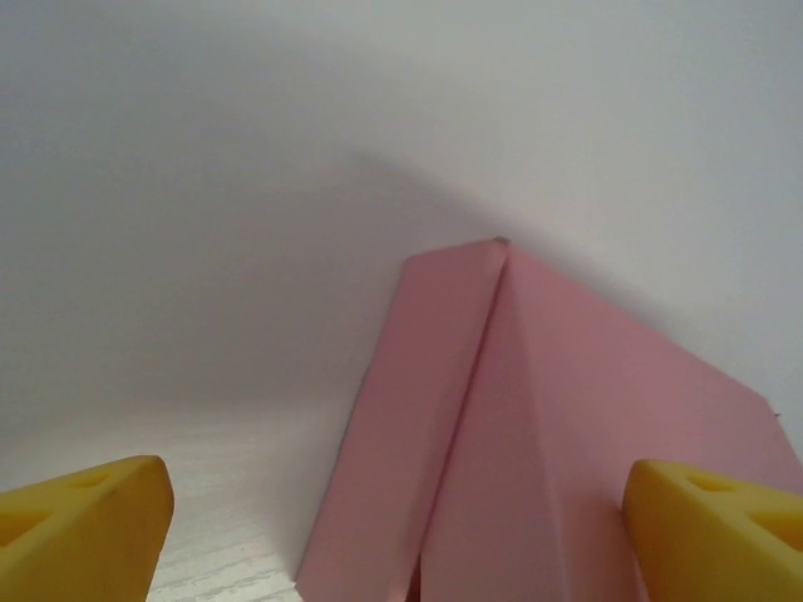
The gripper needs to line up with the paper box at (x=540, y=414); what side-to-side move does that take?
Right: 0.026 meters
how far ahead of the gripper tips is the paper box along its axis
0.009 meters
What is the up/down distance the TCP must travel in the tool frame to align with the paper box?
Up: 0.009 meters
